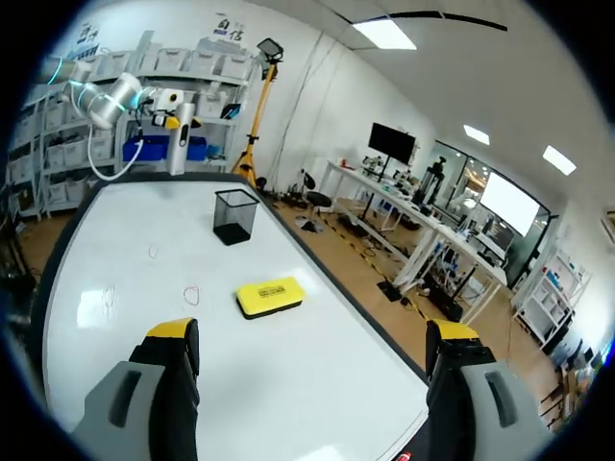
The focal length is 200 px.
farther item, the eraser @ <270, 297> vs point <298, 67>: point <298, 67>
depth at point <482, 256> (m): 1.3
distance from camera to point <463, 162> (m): 4.1
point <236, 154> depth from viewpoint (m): 2.2
